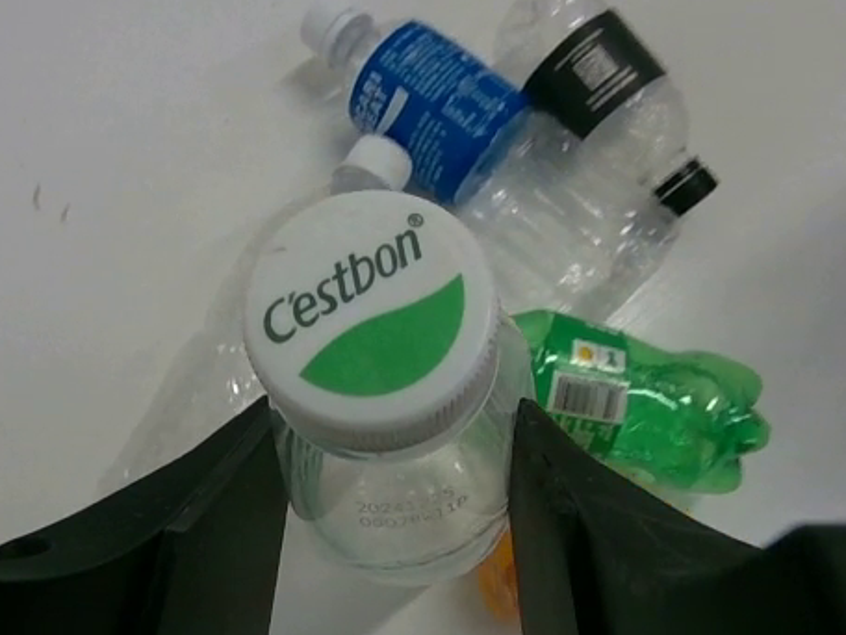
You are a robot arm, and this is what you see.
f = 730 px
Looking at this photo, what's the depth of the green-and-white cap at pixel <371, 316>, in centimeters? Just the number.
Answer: 9.0
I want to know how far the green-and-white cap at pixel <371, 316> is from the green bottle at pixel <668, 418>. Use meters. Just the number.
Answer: 0.238
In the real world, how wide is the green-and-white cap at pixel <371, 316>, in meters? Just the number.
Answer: 0.031
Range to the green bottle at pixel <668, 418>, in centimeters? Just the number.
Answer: 29.9
